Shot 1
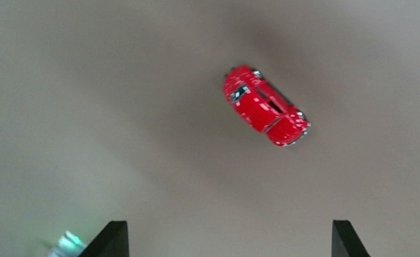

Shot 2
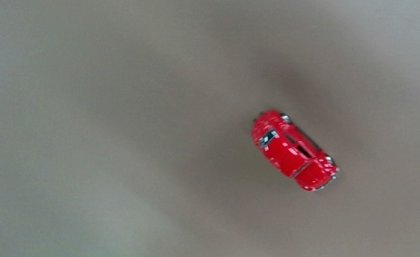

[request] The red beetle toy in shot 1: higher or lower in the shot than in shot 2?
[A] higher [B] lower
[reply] [A] higher
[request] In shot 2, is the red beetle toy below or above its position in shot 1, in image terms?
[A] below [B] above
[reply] [A] below
